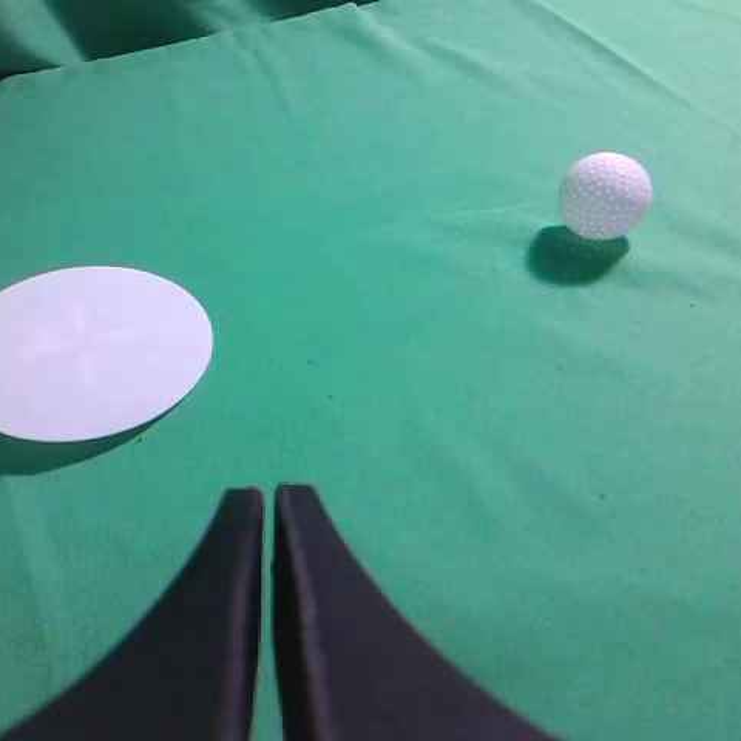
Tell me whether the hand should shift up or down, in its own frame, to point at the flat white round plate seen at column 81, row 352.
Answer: down
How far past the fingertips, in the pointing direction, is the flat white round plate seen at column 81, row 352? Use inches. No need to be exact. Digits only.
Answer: 9
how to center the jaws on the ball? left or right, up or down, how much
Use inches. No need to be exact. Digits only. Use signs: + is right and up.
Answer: (6, 0)
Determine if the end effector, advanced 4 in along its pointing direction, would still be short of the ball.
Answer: Yes.
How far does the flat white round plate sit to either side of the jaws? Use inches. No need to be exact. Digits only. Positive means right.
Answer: -3
